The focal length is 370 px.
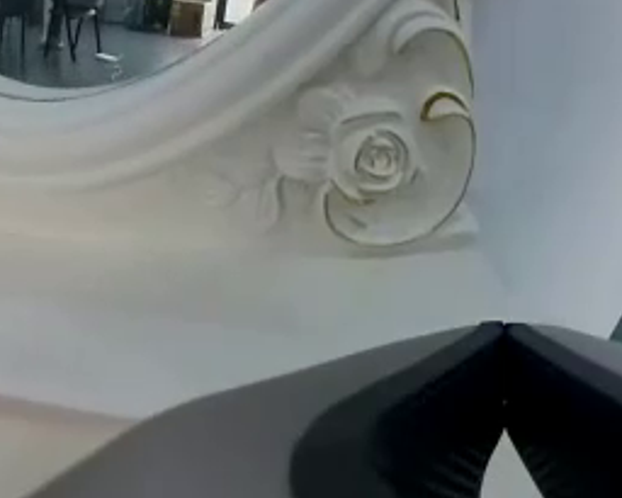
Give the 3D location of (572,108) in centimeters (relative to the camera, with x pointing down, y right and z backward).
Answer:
(-14.7, 27.1, -30.6)

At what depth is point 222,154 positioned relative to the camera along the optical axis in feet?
0.829

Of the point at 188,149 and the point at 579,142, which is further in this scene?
the point at 579,142

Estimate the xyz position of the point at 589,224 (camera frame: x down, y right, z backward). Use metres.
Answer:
(-0.017, 0.380, -0.419)

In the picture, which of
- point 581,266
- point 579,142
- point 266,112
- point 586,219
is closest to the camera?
point 266,112

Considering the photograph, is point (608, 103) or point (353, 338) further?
point (608, 103)

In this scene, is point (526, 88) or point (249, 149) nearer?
point (249, 149)

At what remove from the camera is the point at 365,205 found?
10.74 inches

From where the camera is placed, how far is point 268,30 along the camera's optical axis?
195 millimetres

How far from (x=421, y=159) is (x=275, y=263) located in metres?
0.138

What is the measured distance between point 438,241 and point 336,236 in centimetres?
9.2

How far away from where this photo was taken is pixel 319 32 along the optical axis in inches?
7.76

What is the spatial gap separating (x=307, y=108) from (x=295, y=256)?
11.8cm

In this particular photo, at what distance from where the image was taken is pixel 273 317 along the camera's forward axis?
27.1 centimetres

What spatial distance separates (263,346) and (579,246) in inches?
17.73

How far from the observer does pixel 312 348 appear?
0.252 metres

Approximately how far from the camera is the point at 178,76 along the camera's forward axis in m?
0.212

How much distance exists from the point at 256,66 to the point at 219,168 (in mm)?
76

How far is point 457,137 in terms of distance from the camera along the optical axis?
24.9 cm

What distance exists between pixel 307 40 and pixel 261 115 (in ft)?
0.179

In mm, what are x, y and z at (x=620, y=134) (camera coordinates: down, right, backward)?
(-133, 379, -334)

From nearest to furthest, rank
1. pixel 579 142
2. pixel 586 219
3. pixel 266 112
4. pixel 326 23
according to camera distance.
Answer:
pixel 326 23 → pixel 266 112 → pixel 579 142 → pixel 586 219

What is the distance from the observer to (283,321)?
268 millimetres
